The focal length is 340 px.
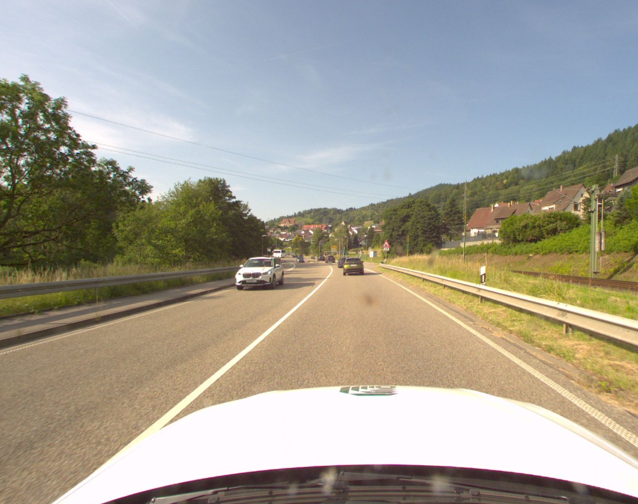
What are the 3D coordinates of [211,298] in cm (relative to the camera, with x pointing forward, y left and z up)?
(1417, 411, -182)

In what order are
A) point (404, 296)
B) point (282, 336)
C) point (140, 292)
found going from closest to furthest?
point (282, 336), point (404, 296), point (140, 292)

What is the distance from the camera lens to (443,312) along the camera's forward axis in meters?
8.69

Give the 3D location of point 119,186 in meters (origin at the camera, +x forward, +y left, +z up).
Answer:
(22.05, 11.52, 3.77)

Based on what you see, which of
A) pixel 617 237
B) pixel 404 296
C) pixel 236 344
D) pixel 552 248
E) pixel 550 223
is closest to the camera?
pixel 236 344

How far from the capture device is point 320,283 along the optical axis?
2018 cm

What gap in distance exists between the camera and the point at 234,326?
315 inches

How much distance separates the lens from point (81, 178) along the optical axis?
24751mm

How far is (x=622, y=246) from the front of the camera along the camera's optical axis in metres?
28.6

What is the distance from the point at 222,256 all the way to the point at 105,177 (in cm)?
1307

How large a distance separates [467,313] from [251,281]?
40.2 ft

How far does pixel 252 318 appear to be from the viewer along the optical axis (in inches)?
352

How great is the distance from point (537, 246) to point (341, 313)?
46.4 meters

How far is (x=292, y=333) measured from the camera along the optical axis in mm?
7082

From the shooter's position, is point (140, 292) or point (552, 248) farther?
point (552, 248)

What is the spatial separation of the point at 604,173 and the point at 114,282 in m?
51.4

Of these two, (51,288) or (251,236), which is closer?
(51,288)

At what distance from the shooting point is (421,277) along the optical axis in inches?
681

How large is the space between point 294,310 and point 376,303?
268 centimetres

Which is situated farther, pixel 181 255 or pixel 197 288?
pixel 181 255

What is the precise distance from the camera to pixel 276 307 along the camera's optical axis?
1095cm

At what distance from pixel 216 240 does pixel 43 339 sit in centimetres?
2398

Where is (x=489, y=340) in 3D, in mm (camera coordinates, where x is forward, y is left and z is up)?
(5682, -2999, -1536)
